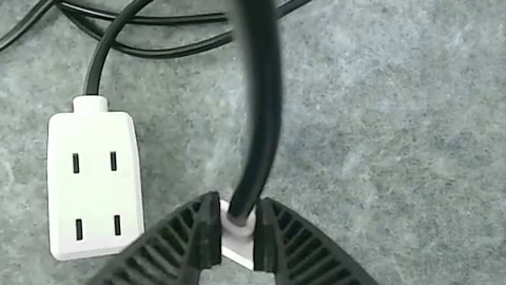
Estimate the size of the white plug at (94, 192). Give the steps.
Real span ~ 5.8 cm
Edges: (88, 96), (98, 256)
Span in pixels = sqrt((98 - 88)**2 + (256 - 96)**2) = 160 px
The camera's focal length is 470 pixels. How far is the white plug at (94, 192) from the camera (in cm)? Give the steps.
Depth = focal length * real span / span in pixels = 470 * 5.8 / 160 = 17.0 cm
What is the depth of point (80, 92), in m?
0.188
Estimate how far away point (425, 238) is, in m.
0.173
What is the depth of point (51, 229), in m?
0.162
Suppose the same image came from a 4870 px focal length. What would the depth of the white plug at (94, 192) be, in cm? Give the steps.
Depth = focal length * real span / span in pixels = 4870 * 5.8 / 160 = 176.5 cm
